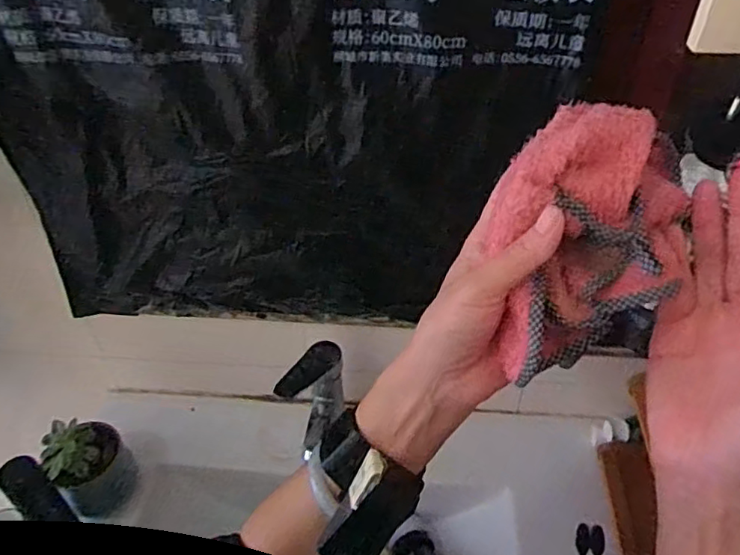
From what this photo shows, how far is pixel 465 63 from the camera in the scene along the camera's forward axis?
20.25 inches

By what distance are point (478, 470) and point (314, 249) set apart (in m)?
0.39

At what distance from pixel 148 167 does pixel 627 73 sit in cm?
45.9

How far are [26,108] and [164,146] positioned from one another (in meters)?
0.12

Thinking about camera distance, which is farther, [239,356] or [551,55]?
[239,356]

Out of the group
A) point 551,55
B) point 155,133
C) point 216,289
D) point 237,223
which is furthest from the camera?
point 216,289

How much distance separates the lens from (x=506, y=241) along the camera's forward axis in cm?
32.0

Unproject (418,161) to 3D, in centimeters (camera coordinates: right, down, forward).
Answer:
(4.8, -11.4, 58.7)

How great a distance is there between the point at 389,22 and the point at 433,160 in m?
0.14

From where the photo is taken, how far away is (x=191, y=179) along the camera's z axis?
2.015 feet

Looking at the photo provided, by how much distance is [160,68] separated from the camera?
542 millimetres

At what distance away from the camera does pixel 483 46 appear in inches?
19.88

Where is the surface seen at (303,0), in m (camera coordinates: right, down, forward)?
(-0.055, -0.228, 0.490)

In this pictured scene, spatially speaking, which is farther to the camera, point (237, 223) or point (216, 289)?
point (216, 289)

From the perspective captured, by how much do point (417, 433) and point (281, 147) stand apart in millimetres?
341

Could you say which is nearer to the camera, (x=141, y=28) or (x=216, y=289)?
(x=141, y=28)

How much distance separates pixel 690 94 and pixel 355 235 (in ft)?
1.12

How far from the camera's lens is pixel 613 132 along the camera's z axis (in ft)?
1.02

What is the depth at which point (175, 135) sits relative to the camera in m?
0.59

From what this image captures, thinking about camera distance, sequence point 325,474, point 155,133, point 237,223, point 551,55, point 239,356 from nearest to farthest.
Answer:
point 325,474 < point 551,55 < point 155,133 < point 237,223 < point 239,356

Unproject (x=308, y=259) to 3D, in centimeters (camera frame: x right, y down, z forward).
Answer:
(-7.0, -2.1, 67.7)

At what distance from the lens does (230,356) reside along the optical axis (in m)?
0.88

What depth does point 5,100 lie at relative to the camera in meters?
0.54
